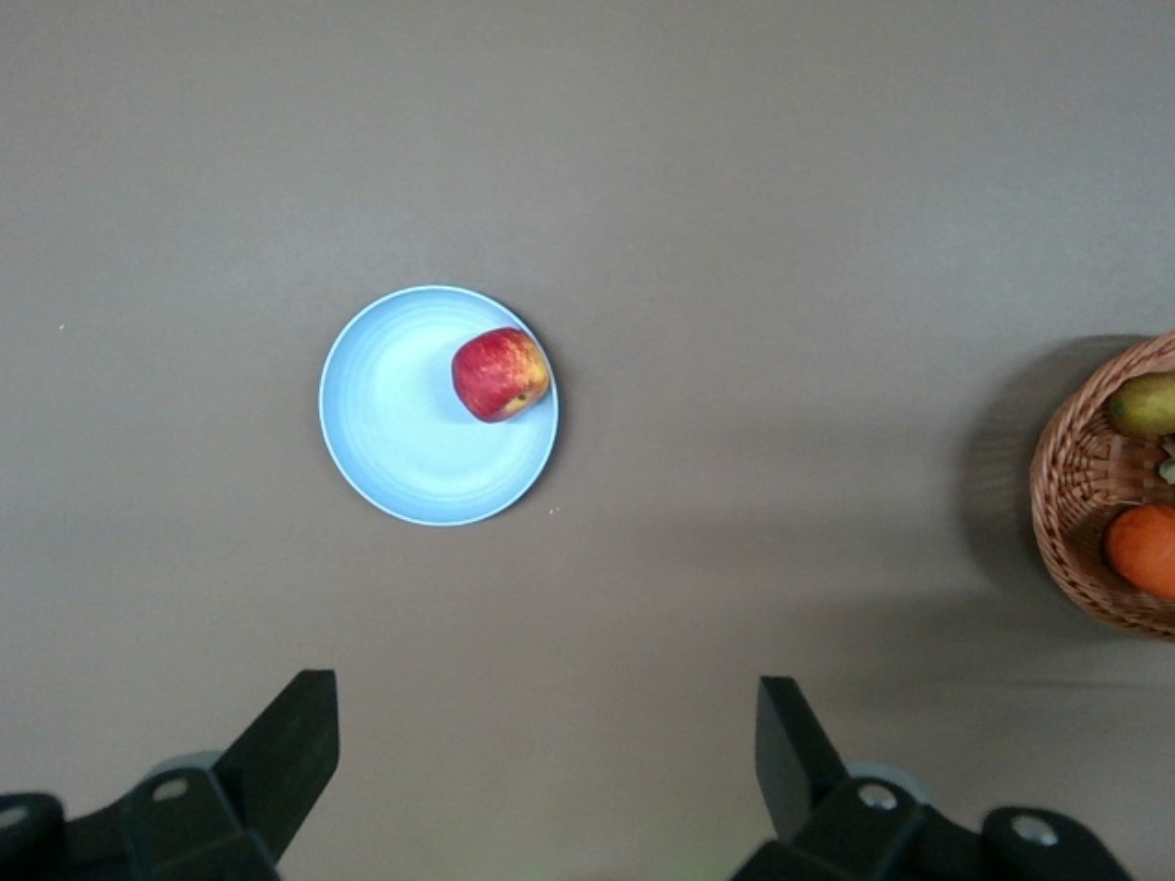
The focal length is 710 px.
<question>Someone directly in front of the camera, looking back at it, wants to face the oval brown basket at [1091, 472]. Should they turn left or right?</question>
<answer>left</answer>
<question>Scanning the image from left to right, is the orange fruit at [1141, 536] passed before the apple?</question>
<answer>no</answer>
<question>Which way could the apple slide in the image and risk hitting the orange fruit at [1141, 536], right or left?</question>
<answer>right</answer>
